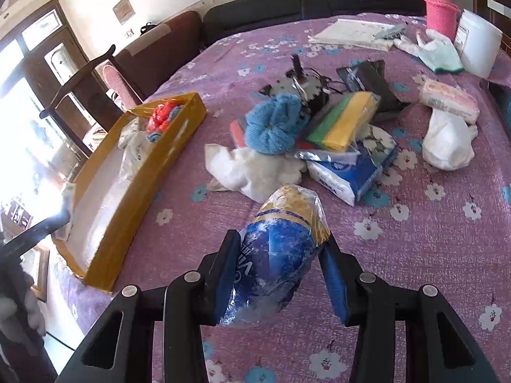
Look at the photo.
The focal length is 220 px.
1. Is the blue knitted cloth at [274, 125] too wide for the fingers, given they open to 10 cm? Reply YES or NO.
NO
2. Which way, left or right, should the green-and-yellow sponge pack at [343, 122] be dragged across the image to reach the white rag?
left
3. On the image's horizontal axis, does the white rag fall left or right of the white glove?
left
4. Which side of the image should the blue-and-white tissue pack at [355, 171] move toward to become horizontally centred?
left
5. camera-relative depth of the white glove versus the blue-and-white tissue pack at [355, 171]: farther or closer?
farther
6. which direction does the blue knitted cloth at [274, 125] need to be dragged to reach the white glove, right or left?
right
